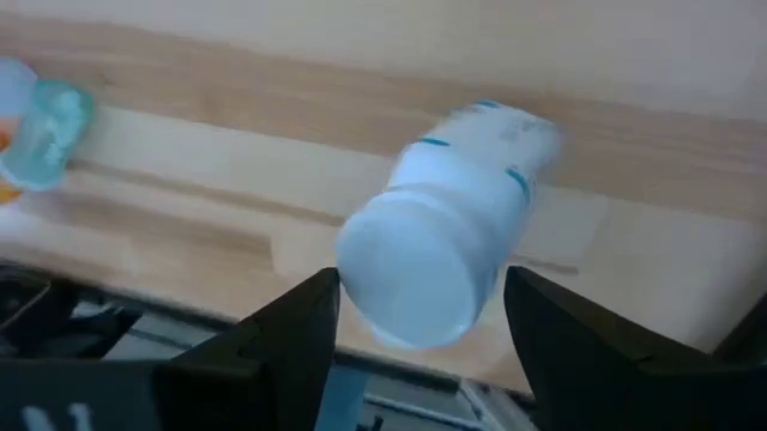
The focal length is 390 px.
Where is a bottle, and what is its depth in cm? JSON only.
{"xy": [427, 240], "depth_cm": 8.6}
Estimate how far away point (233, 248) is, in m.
0.229
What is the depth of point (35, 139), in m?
0.189
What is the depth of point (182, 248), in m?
0.240
